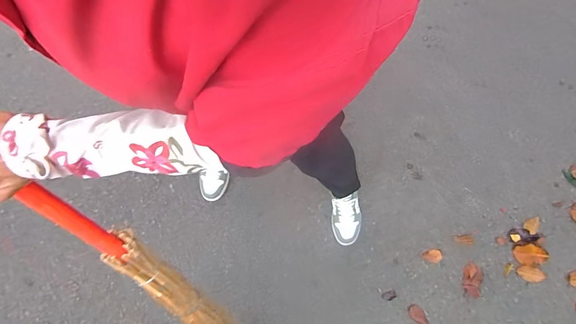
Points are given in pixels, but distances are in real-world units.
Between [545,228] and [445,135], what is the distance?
0.42 m

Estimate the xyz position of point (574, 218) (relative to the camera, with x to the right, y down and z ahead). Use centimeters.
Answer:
(92.0, 18.1, 112.7)

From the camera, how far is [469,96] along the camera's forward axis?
129.2 centimetres

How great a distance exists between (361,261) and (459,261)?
305 millimetres

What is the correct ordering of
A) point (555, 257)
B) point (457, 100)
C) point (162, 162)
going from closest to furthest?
point (162, 162)
point (555, 257)
point (457, 100)

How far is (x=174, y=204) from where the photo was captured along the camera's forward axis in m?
1.18

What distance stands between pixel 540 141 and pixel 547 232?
0.32 meters

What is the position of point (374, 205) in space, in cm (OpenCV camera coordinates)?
(28.3, 14.0, 117.0)

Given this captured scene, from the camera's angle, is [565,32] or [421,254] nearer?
[421,254]

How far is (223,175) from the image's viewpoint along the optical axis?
117.7 centimetres

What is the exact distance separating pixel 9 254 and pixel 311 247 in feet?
2.96

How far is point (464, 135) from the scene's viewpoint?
1250 millimetres

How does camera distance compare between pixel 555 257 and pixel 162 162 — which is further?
pixel 555 257

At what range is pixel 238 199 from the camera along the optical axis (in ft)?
3.87

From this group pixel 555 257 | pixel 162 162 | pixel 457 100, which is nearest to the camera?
pixel 162 162

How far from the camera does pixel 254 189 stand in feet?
3.91

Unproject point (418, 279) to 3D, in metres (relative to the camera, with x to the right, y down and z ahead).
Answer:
(0.399, 0.354, 1.103)

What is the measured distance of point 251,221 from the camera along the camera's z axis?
3.810ft

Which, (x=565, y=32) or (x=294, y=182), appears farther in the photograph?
(x=565, y=32)

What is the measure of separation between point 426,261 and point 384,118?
49.3 cm

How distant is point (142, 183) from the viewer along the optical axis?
120.2 cm

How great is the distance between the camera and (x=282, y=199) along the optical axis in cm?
119.2

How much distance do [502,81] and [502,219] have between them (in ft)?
1.74
